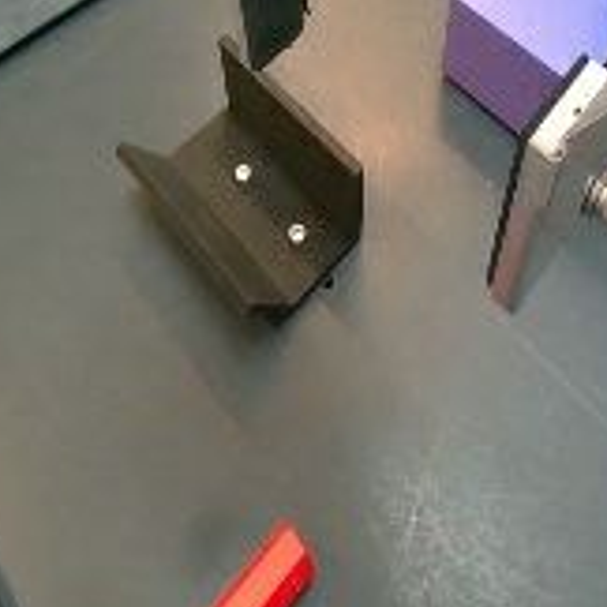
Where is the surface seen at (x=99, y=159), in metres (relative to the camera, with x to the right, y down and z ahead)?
(-0.135, -0.072, 0.395)

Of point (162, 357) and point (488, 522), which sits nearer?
point (488, 522)

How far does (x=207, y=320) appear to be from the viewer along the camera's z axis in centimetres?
34.1

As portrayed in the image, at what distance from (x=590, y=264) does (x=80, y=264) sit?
308mm

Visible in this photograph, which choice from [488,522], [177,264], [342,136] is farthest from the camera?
[342,136]

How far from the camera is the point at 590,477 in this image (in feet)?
0.95

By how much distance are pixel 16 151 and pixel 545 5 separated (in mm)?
355

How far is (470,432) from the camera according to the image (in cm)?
30.4

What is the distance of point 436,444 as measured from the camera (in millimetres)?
302

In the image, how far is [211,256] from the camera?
312 mm

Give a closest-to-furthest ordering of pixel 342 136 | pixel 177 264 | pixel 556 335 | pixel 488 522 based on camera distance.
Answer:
pixel 488 522 < pixel 556 335 < pixel 177 264 < pixel 342 136

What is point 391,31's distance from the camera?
0.43 m

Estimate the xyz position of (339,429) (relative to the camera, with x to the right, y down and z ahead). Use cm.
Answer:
(1.9, 4.9, 31.0)

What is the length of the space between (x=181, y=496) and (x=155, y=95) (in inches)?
8.68

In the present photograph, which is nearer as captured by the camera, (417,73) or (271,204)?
(271,204)

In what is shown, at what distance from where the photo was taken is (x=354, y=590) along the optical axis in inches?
10.92

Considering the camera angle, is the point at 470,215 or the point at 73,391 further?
the point at 470,215

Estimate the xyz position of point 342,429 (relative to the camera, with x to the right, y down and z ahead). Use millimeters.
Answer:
(21, 49, 309)

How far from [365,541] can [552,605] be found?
0.09 meters

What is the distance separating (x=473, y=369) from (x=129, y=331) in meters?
0.19

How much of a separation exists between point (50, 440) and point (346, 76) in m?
0.26

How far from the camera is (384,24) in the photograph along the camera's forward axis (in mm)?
435

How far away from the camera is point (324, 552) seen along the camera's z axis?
0.28m
